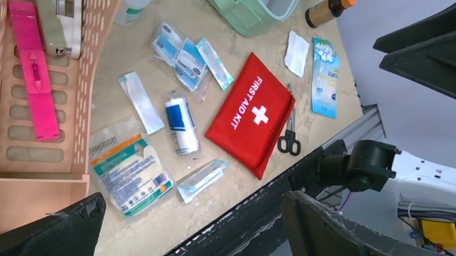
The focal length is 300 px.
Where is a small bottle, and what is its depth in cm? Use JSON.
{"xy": [324, 11], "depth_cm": 61.4}
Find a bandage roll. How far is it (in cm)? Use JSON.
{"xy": [180, 121], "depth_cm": 42.8}
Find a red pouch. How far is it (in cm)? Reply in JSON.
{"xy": [251, 118], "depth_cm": 51.5}
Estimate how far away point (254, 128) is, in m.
0.516
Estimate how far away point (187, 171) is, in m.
0.459
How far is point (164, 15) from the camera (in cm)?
45.5
